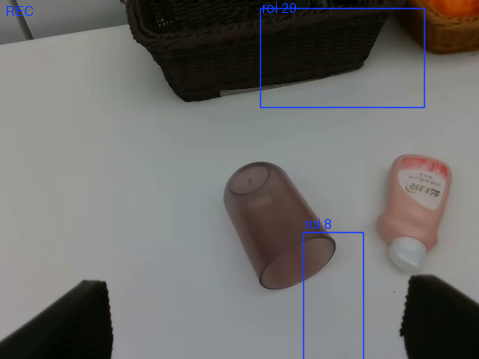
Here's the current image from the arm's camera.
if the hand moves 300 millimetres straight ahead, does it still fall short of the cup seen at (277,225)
no
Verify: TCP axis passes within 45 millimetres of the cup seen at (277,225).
no
